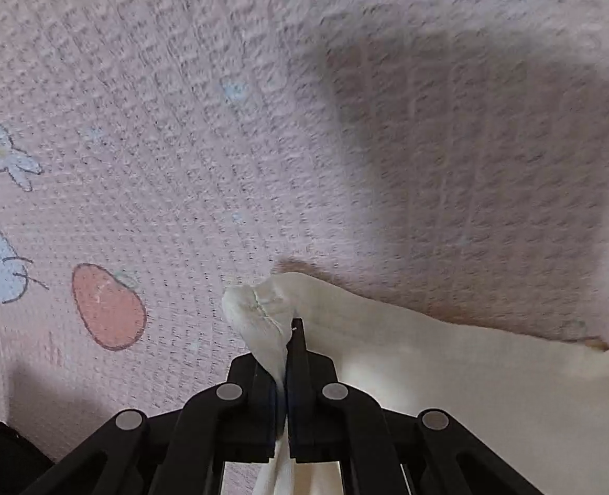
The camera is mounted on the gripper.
Q: What's the camera depth reading for the spot at pixel [303, 406], in cm? Number only.
A: 7.7
Q: I'm wondering how far the spot at pixel [303, 459] is from the spot at pixel [442, 397]. I need it in cm. Number only.
A: 10.6
Q: How far does the spot at pixel [331, 312] lie from the point of view of this shot, in cm? Number only.
A: 13.4
Q: distance camera the spot at pixel [303, 459]
I need it in cm. Number only.
A: 6.6
